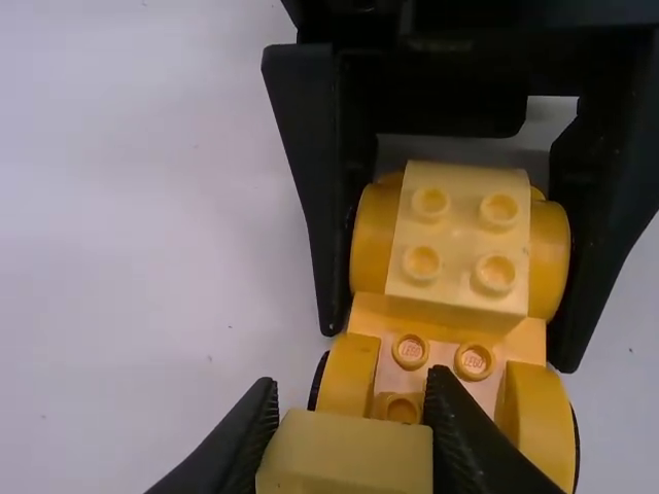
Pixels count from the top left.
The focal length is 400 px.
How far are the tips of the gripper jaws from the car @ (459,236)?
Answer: 48 millimeters
